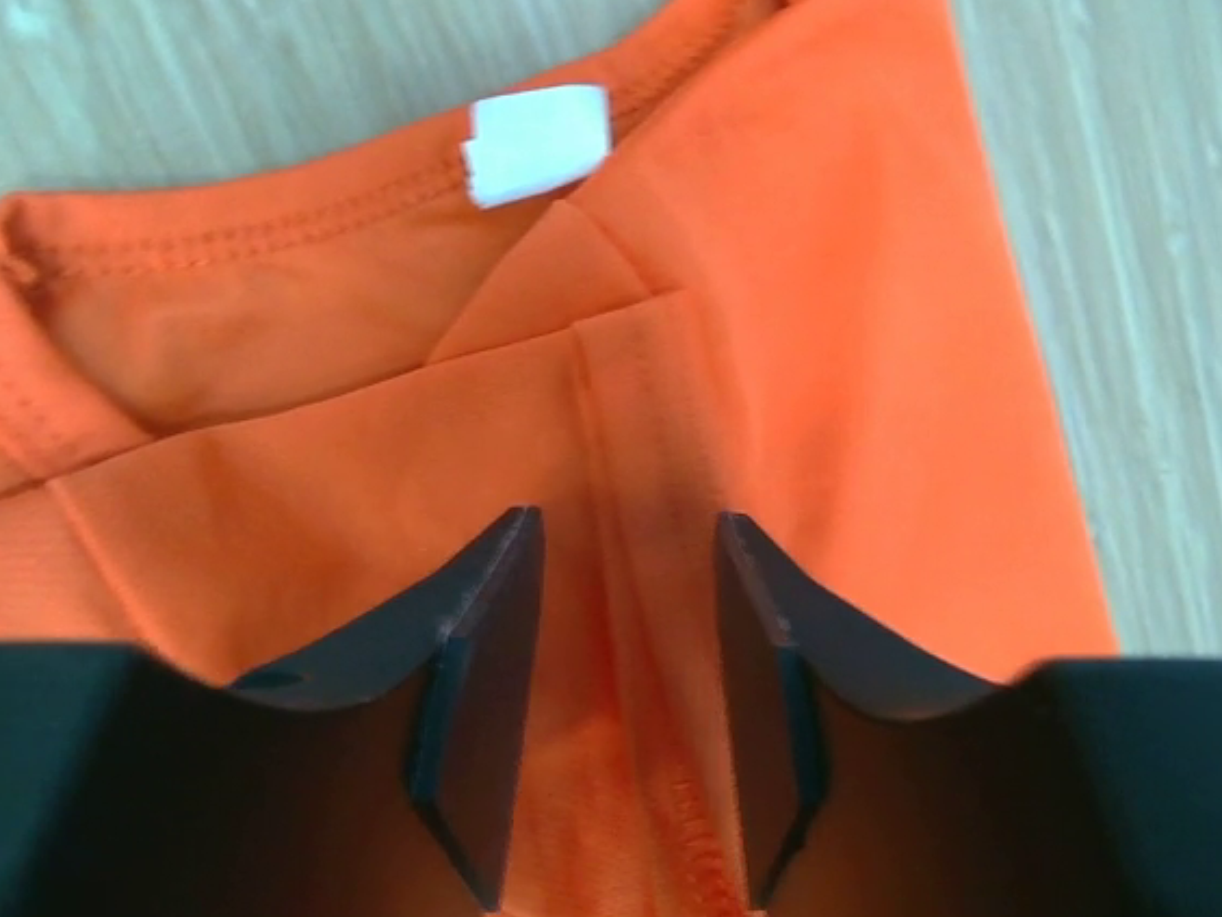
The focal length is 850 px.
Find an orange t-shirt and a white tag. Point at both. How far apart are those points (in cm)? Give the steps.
Orange t-shirt: pixel (237, 402), depth: about 14.2 cm
White tag: pixel (536, 141), depth: about 15.1 cm
Gap in the image plane: about 6.8 cm
Depth gap = 15.1 - 14.2 = 0.9 cm
Straight-line distance = sqrt(gap in the image plane^2 + depth gap^2) = sqrt(6.8^2 + 0.9^2) = 6.9 cm
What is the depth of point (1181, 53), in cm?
22.2
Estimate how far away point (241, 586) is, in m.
0.130
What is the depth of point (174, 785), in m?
0.040
